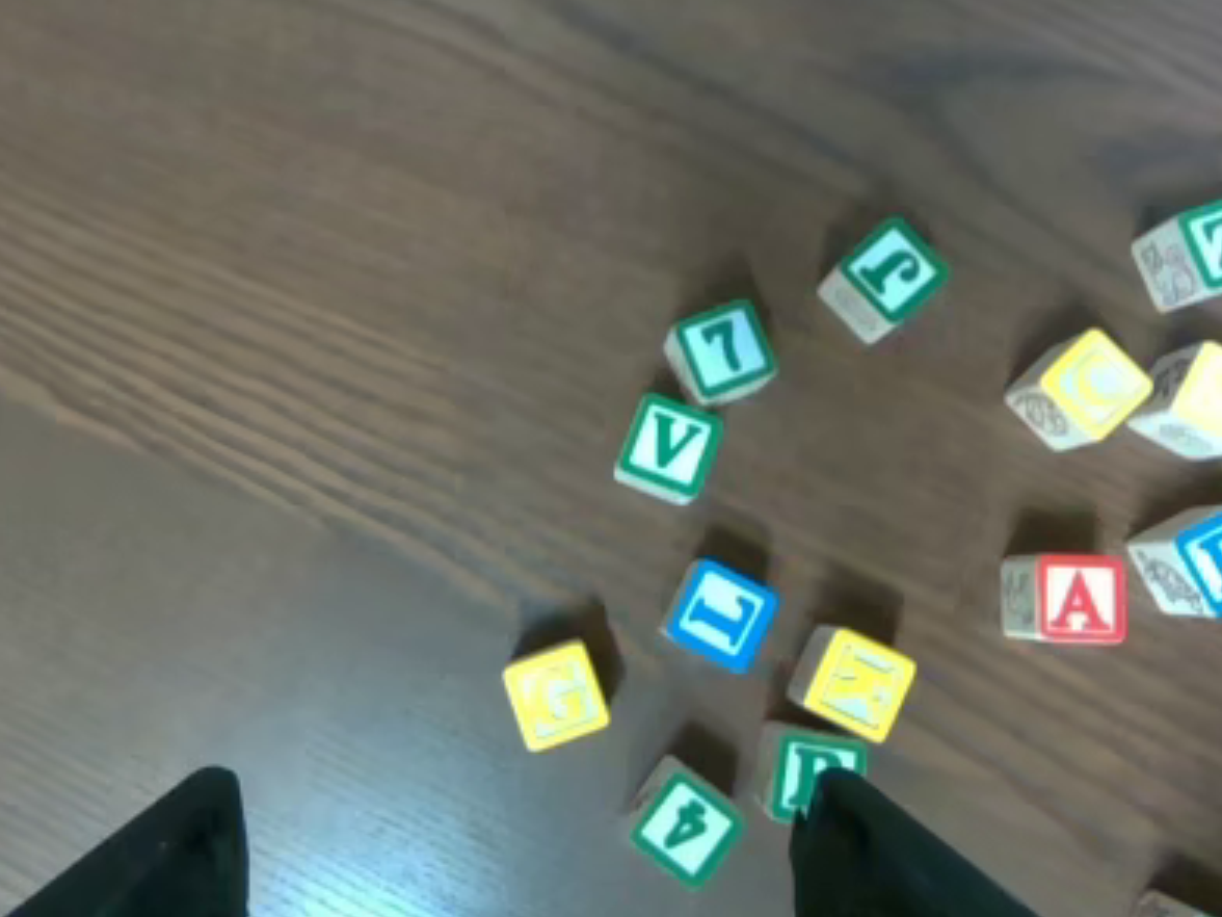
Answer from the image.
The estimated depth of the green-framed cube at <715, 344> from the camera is 36 cm.
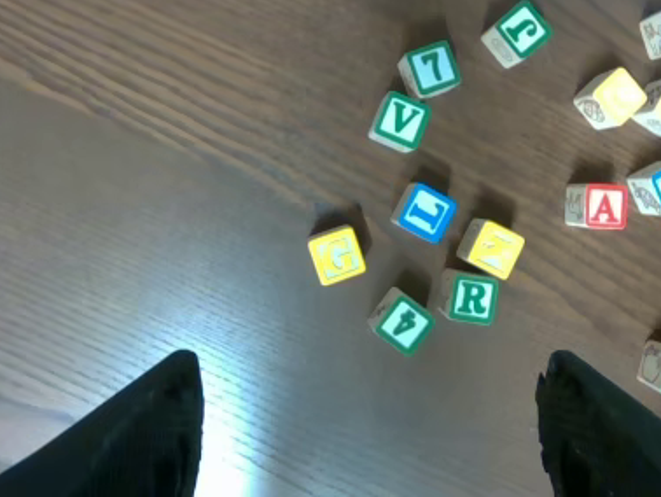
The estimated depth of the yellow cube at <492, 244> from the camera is 37 cm.
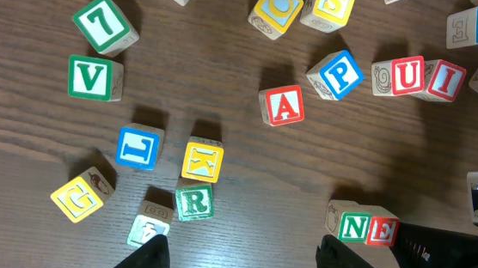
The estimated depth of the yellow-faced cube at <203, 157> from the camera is 23 cm.
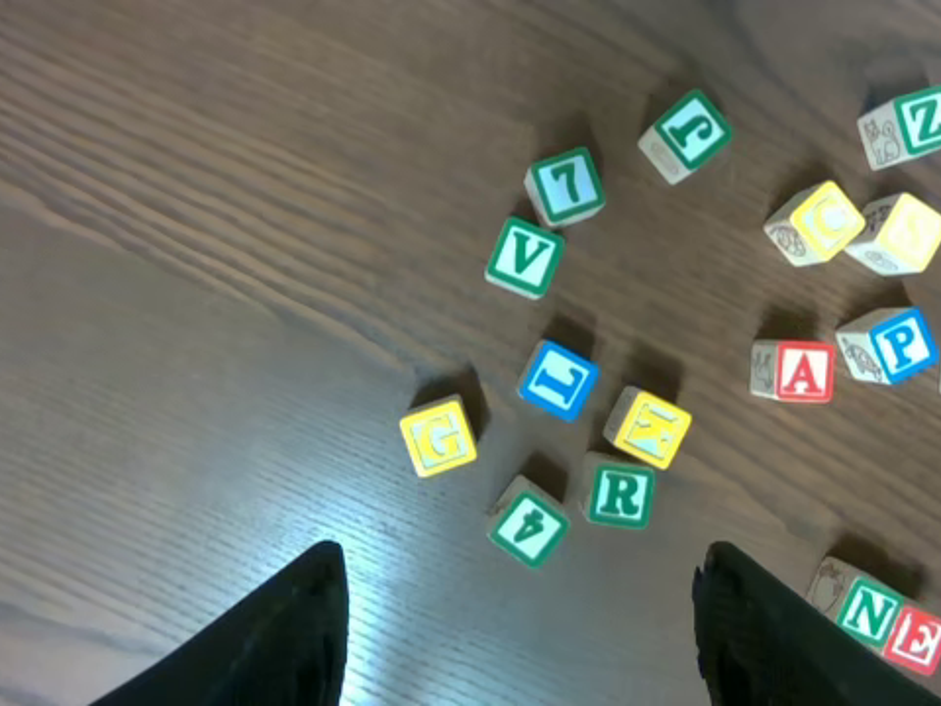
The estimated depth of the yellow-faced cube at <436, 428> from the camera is 30 cm.
